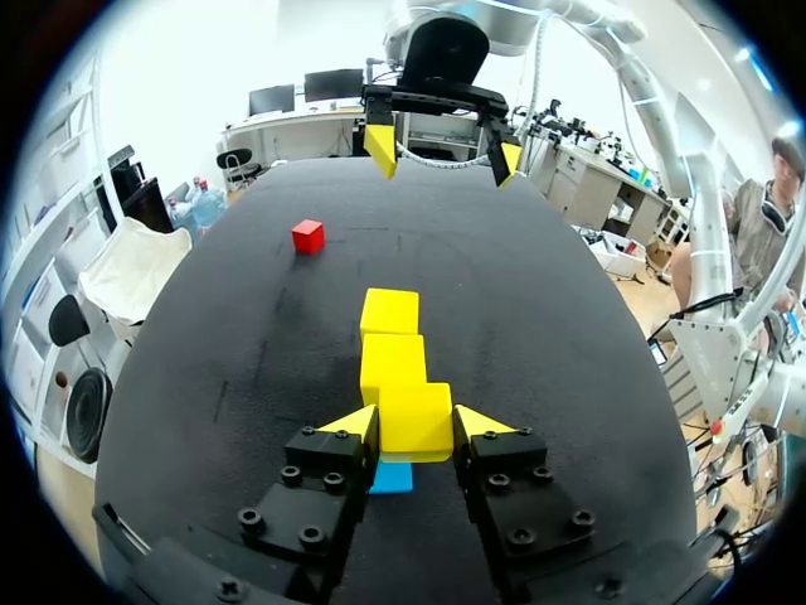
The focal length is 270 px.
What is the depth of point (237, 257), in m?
0.303
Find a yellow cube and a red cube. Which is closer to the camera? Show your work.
Yellow cube: pixel (393, 359), depth ≈ 12.6 cm
Red cube: pixel (309, 233), depth ≈ 29.6 cm
Comparison: 12.6 < 29.6
Answer: yellow cube
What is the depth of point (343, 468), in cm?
6.5
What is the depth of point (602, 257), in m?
1.595
